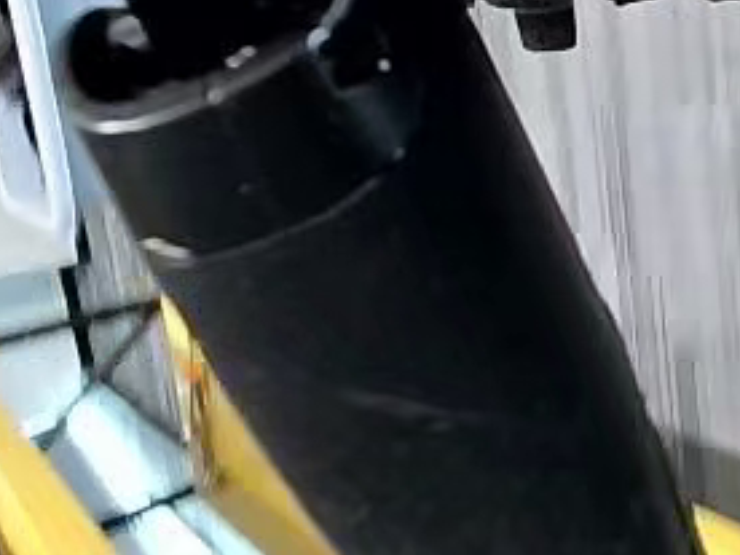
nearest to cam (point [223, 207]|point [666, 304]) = point [223, 207]
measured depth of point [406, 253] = 8.0 centimeters
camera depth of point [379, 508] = 9.7 centimeters
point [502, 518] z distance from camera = 9.6 centimeters
